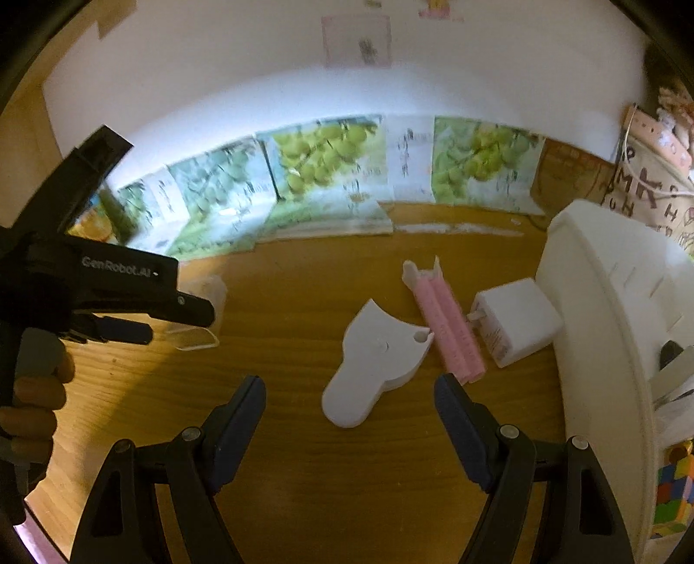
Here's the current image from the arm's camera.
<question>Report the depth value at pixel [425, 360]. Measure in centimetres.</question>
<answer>about 18 centimetres</answer>
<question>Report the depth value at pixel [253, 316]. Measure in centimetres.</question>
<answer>about 22 centimetres</answer>
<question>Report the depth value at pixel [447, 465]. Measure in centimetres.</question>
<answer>about 13 centimetres</answer>
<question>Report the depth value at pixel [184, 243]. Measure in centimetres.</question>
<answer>about 31 centimetres</answer>
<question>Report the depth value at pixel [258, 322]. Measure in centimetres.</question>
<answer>about 21 centimetres</answer>
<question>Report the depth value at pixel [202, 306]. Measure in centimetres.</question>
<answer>about 15 centimetres</answer>
